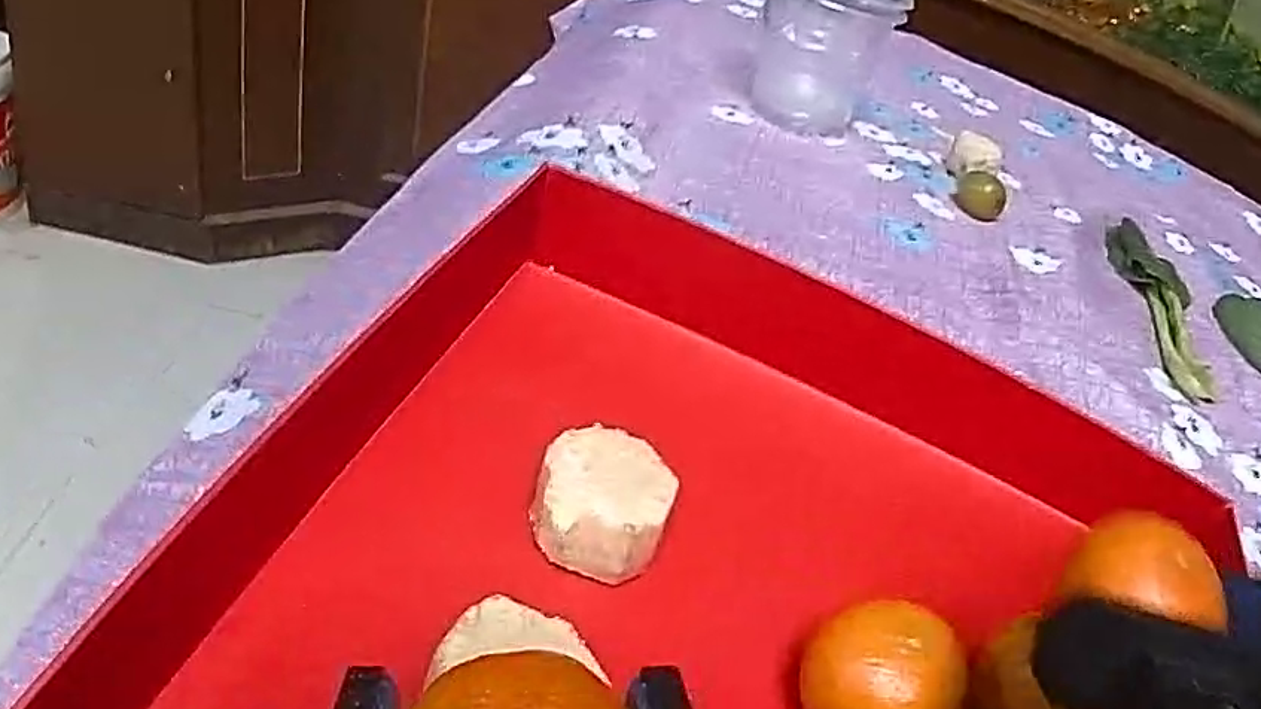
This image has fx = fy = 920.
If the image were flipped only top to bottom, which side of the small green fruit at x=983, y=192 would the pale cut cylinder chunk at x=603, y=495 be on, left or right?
Left.
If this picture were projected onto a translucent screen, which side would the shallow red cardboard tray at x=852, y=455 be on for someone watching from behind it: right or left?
Left.
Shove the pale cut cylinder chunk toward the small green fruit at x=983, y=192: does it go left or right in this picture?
Right.
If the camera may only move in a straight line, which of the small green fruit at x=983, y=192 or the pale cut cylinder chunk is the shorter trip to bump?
The pale cut cylinder chunk.
